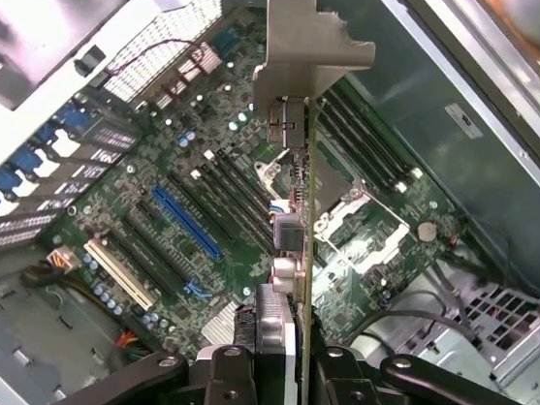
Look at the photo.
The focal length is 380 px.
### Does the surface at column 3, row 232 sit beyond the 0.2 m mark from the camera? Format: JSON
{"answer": true}

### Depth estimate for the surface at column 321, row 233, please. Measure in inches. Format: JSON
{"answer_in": 14.5}

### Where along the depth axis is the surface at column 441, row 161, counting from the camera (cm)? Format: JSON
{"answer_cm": 34.1}

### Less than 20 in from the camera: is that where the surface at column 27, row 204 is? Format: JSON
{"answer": true}

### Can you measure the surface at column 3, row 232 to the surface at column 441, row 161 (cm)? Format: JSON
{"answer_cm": 36.5}

